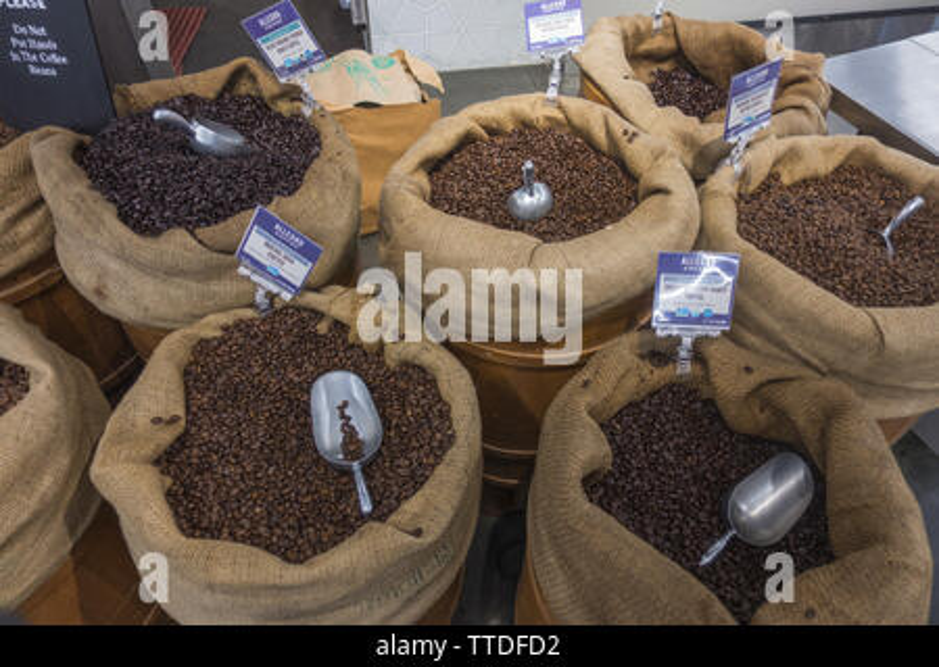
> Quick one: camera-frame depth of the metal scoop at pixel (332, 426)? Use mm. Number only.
1233
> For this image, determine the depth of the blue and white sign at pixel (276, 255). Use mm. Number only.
1326
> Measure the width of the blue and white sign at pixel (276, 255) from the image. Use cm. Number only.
13.3
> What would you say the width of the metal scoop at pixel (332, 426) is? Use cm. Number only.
9.9
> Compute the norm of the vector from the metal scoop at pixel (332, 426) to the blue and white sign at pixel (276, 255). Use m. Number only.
0.293
